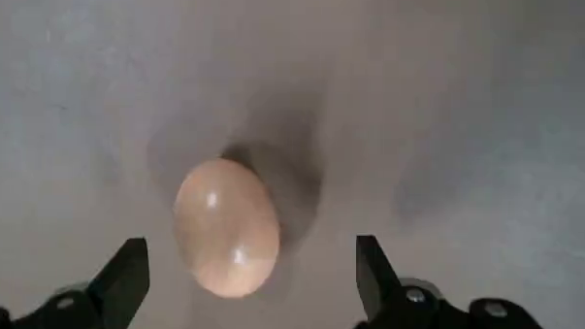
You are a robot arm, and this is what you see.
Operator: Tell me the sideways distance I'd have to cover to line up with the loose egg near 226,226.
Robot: Estimate: 1.1 cm to the left.
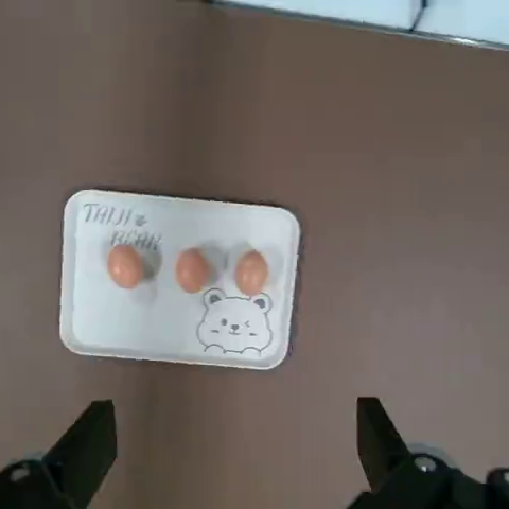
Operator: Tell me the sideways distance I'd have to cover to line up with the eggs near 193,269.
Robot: Estimate: 8.0 cm to the left.
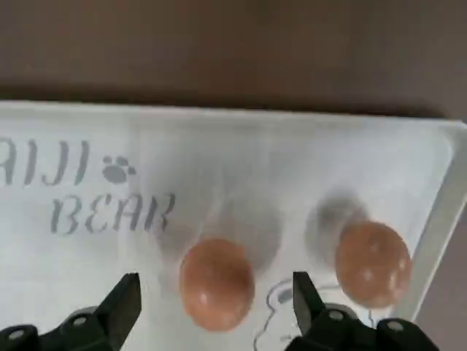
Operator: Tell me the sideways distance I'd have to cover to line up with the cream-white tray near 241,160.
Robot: Estimate: 1.2 cm to the right.
